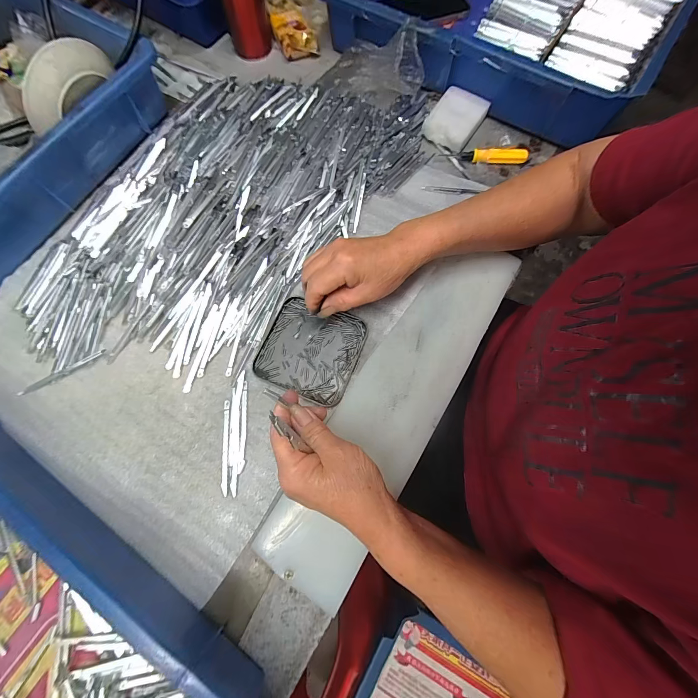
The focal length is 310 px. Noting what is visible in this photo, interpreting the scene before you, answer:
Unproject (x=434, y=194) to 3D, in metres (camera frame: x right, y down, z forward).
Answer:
(0.108, -0.195, 0.390)

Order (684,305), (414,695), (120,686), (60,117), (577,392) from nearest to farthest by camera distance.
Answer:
1. (684,305)
2. (577,392)
3. (120,686)
4. (60,117)
5. (414,695)

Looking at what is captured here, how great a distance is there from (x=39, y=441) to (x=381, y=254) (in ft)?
1.226

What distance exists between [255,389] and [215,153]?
0.925 ft

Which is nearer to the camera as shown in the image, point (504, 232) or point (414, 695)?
point (504, 232)

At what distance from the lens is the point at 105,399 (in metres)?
0.323

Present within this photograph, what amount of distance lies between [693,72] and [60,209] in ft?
5.902

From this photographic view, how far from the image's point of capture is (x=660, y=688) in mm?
150

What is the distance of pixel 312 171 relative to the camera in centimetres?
37.3

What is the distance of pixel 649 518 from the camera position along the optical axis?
0.167 metres

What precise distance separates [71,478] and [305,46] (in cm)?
61.6

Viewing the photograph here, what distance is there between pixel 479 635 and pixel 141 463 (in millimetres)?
312

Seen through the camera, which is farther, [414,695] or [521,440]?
[414,695]

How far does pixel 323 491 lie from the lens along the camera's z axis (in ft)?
0.684

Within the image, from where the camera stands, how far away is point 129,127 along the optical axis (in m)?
0.391

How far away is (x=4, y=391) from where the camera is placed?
0.318 metres

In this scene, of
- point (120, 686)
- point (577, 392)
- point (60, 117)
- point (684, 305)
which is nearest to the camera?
point (684, 305)

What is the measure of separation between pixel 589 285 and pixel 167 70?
0.609 metres

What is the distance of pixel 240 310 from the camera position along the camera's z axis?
0.342m

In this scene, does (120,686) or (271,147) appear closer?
(120,686)

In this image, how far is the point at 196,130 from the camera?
384 millimetres

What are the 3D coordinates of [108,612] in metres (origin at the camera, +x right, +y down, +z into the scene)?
(-0.163, 0.179, 0.210)

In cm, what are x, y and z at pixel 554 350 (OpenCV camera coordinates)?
(16.5, 0.1, 24.8)
